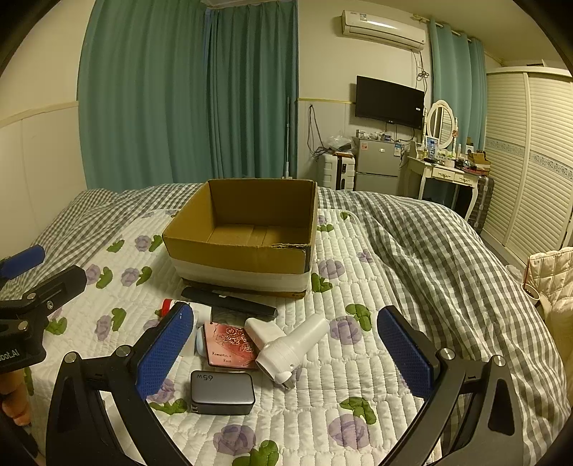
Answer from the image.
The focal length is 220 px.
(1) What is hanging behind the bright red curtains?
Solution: The curtains are green-blue, not red.
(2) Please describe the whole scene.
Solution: A bedroom is seen from behind grippers with blue pads, looking over a bed with a floral quilt and checked fabric. An open box and several small items lie on the bed. Behind it are long curtains, a wall-mounted screen, a small fridge and a dressing table with a mirror.
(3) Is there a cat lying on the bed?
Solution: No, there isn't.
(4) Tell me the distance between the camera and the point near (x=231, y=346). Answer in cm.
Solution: About 25 centimeters
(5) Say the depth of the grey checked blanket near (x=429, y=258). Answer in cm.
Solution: About 31 centimeters
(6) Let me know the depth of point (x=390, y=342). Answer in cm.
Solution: About 9 centimeters
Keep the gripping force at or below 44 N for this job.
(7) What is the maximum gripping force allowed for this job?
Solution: The maximum gripping force allowed is 44 N.
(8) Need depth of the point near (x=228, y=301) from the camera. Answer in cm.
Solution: About 30 centimeters
